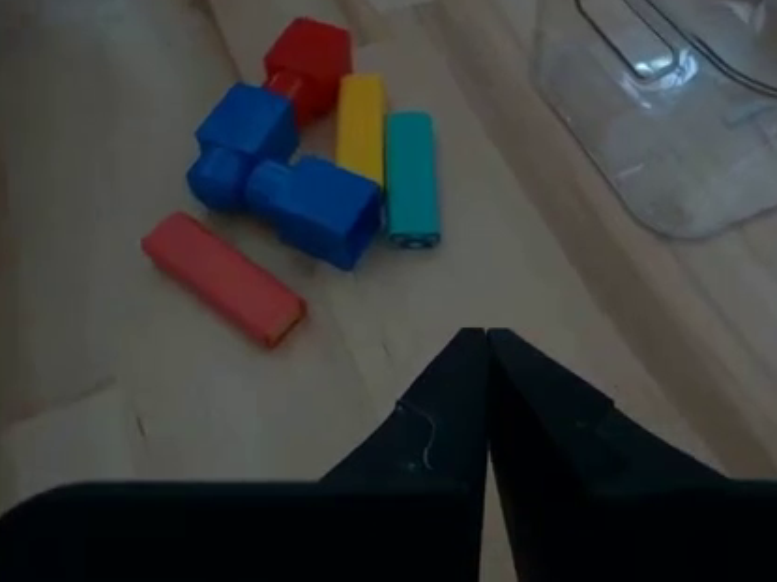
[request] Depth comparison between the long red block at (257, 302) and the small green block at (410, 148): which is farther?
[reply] The small green block.
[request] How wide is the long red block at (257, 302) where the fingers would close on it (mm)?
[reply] Roughly 25 millimeters.
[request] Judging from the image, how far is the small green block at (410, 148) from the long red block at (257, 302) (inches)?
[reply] Roughly 4 inches.
